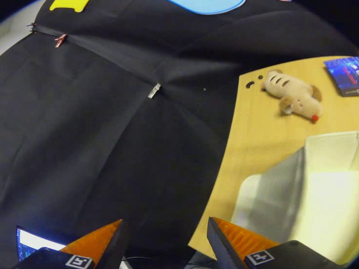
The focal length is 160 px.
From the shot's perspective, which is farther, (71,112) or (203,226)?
(71,112)

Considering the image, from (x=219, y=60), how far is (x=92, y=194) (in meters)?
0.979

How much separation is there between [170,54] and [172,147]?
1.936 feet

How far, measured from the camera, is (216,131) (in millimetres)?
1034

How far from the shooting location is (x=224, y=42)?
598 mm

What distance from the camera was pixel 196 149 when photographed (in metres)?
0.940

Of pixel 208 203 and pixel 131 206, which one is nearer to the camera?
pixel 208 203

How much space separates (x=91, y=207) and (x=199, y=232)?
0.510m

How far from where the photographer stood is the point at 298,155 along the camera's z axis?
20.4 cm

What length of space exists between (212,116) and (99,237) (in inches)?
37.70

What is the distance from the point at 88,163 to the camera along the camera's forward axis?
634 mm

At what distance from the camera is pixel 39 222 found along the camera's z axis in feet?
1.380

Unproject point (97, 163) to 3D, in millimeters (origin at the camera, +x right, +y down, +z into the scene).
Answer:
(-374, 142, 653)

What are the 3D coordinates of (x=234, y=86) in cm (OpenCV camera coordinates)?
(32.0, -32.6, 86.2)

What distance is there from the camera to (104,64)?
752 millimetres

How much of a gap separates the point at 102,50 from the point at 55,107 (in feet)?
1.478

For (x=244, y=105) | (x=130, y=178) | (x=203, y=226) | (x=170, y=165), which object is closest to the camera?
(x=203, y=226)

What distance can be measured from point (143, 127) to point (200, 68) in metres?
0.477

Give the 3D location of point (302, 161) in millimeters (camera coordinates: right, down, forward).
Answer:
(183, 36, 184)

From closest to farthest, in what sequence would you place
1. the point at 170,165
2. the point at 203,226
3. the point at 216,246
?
the point at 216,246
the point at 203,226
the point at 170,165

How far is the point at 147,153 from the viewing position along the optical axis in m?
0.782

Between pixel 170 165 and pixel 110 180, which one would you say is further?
pixel 170 165

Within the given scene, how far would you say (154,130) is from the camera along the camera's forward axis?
828 mm
